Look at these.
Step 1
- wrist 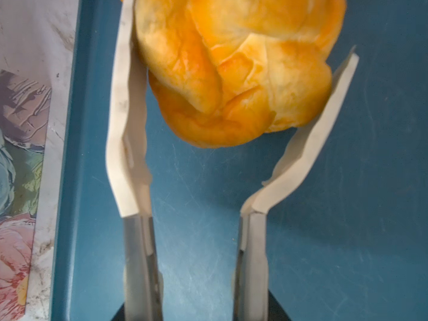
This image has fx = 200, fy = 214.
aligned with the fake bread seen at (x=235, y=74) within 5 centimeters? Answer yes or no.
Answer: No.
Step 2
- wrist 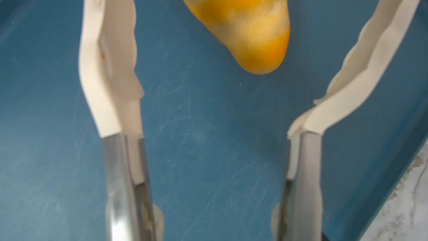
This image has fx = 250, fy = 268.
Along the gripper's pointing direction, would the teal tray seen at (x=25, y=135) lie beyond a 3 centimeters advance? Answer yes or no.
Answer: Yes.
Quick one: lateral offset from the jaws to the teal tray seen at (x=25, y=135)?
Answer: My estimate is 11.6 centimeters to the left.
